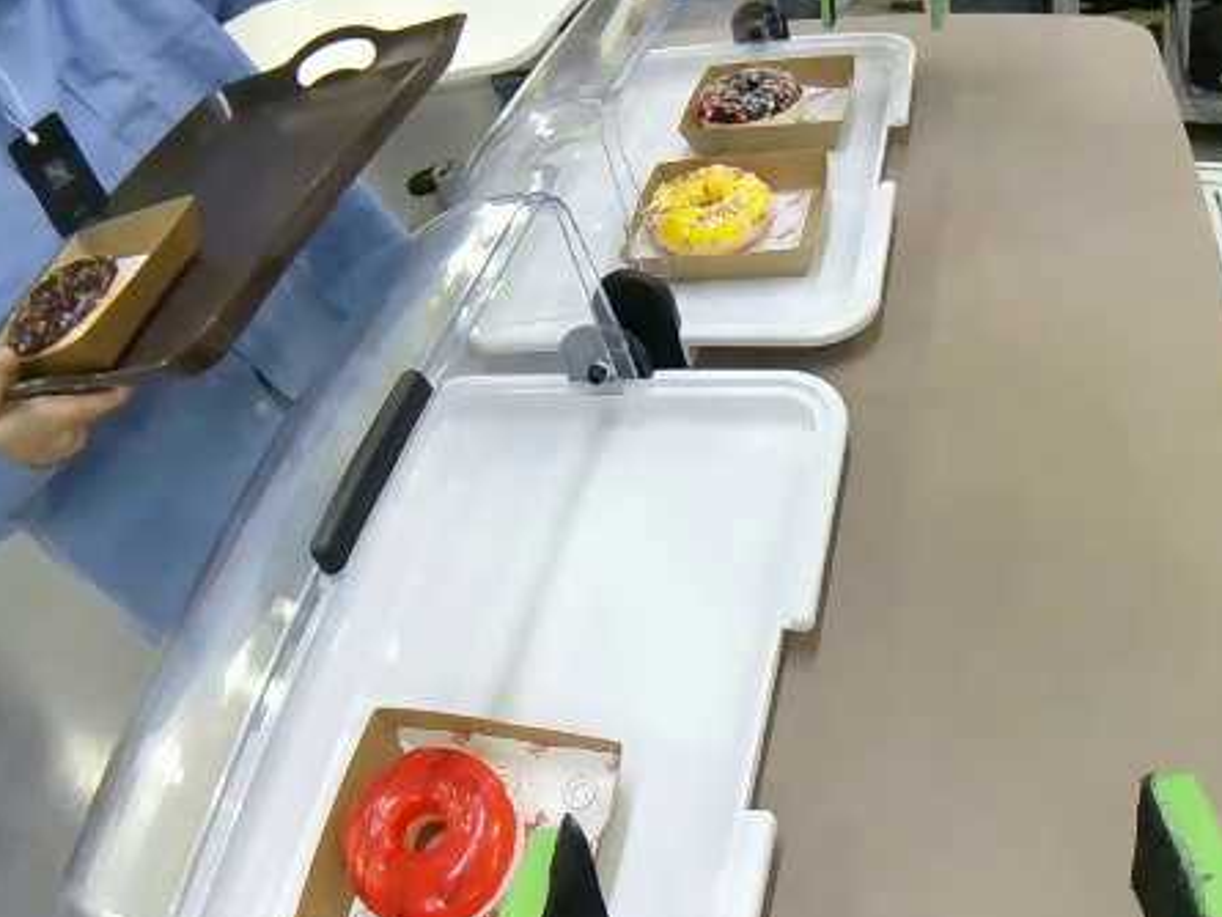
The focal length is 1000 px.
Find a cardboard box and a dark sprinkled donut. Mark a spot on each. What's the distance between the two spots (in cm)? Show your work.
Cardboard box: pixel (792, 174), depth ≈ 78.4 cm
Dark sprinkled donut: pixel (762, 91), depth ≈ 84.7 cm
Offset in the image plane ≈ 11.0 cm
Depth offset = 84.7 - 78.4 = 6.3 cm
Straight-line distance = sqrt(offset in the image plane^2 + depth offset^2) = sqrt(11.0^2 + 6.3^2) = 12.7 cm
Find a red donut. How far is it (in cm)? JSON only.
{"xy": [432, 833], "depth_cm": 42.8}
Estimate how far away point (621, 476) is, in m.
0.579
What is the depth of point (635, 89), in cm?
89.3
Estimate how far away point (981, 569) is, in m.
0.539
